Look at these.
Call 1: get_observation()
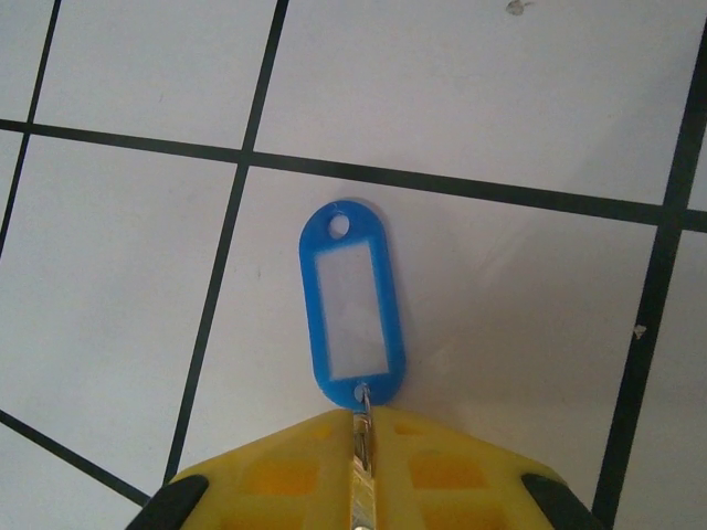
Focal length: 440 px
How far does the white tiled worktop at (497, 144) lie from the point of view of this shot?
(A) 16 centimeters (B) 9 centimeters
(B)
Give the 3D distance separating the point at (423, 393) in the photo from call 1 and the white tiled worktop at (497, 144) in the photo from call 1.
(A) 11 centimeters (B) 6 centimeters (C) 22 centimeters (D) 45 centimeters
(B)
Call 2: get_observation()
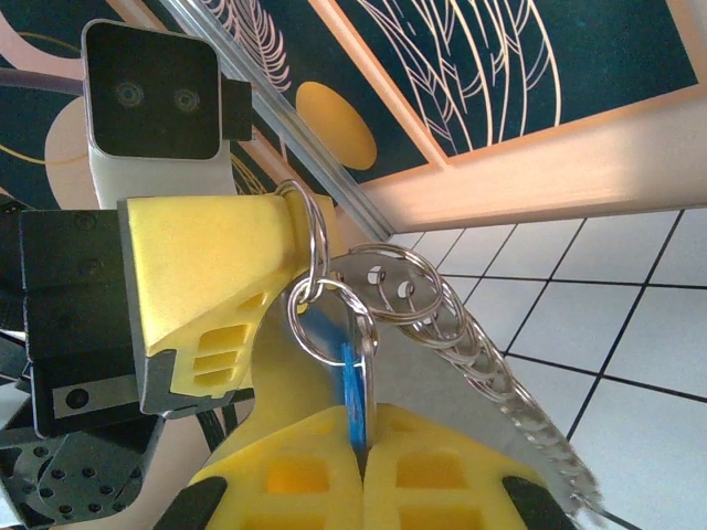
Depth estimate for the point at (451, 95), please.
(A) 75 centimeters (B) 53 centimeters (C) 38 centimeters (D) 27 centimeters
(B)
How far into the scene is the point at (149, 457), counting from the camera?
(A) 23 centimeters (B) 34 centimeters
(A)
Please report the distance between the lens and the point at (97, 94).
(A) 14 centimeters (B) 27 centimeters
(A)
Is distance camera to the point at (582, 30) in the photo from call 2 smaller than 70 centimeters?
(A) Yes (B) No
(A)
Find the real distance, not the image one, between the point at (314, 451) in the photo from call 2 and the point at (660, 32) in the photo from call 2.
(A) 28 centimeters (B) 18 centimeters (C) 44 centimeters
(C)
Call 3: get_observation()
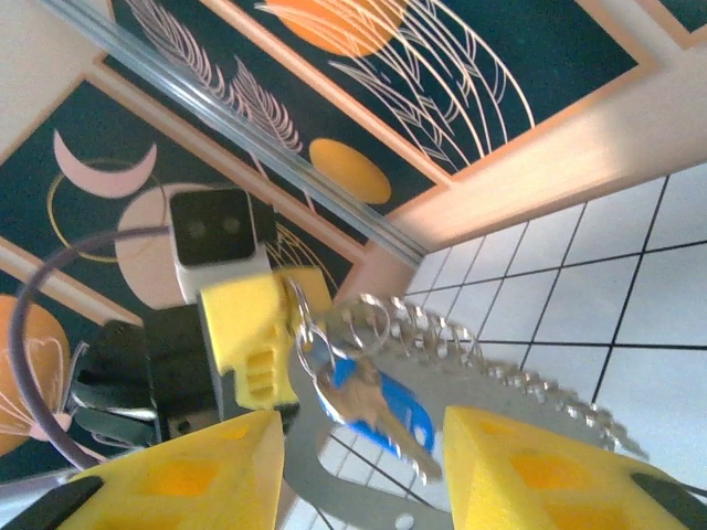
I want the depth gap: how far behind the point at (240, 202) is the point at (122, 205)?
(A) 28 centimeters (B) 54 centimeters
(B)
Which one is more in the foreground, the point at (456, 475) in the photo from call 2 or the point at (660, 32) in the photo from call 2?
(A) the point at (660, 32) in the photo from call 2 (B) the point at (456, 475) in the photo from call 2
(B)
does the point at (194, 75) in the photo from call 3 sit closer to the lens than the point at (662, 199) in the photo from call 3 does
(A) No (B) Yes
(A)
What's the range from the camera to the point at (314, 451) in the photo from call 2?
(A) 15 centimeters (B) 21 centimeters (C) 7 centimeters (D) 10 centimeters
(C)
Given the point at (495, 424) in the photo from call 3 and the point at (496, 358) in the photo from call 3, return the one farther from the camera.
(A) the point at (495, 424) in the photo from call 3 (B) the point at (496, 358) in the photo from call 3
(B)
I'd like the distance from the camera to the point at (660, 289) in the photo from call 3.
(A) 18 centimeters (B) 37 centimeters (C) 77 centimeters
(B)
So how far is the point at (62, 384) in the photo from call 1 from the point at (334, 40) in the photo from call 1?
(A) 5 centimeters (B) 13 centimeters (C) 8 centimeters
(B)
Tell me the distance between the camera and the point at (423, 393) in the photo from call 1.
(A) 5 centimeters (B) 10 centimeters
(B)
